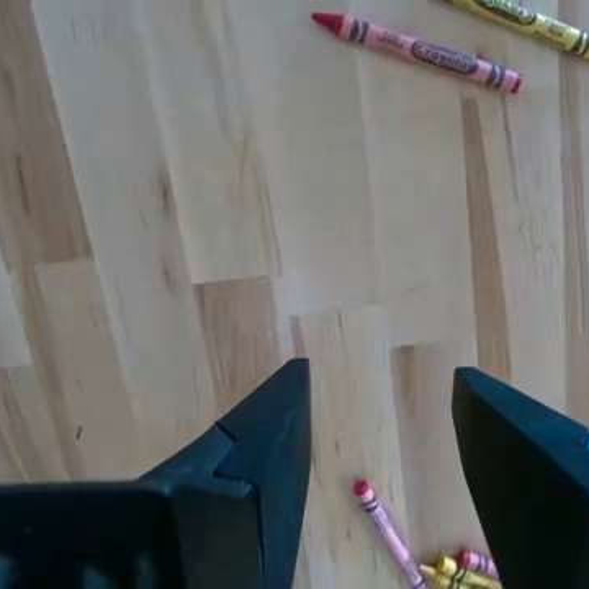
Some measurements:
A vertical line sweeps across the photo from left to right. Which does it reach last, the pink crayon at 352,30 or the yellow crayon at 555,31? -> The yellow crayon.
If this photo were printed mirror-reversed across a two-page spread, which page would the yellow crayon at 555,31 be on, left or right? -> Left.
